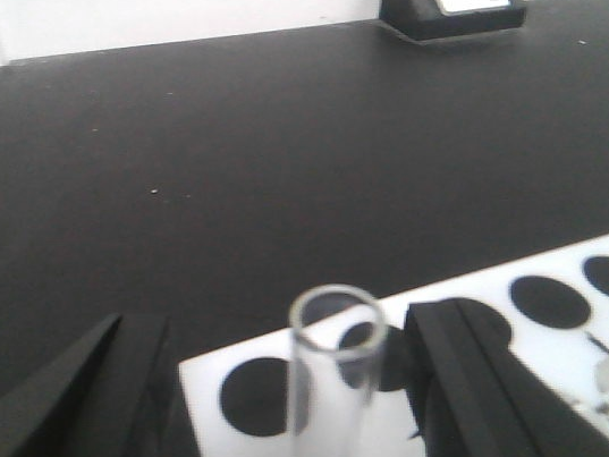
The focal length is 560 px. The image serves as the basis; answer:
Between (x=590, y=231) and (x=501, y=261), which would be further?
(x=590, y=231)

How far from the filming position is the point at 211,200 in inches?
14.41

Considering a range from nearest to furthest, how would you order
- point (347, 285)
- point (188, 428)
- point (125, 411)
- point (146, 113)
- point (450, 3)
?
point (125, 411) → point (188, 428) → point (347, 285) → point (146, 113) → point (450, 3)

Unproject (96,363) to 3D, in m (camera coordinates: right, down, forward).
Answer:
(-0.036, 0.023, 0.097)

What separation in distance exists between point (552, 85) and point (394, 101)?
0.525ft

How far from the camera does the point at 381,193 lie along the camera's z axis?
379 millimetres

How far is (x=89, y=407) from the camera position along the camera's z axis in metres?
0.086

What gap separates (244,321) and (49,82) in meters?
0.351

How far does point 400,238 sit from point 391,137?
12.8 centimetres

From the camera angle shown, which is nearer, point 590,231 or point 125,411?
point 125,411

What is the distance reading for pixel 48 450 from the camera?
76mm

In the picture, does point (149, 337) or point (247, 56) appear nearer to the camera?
point (149, 337)

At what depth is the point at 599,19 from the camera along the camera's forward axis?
693mm

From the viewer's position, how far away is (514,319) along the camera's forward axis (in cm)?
16.4

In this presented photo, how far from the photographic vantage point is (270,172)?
0.395m

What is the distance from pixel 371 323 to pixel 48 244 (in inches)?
10.73

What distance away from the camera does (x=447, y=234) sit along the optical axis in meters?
0.348

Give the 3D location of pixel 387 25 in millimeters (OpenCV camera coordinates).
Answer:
(98, -241, 661)

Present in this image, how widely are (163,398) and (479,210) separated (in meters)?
0.302

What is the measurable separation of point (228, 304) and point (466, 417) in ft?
0.724

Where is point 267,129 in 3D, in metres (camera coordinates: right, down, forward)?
(-0.030, -0.079, 0.446)

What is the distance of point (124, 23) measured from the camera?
570mm

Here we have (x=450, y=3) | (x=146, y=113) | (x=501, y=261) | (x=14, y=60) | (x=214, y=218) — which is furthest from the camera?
(x=450, y=3)
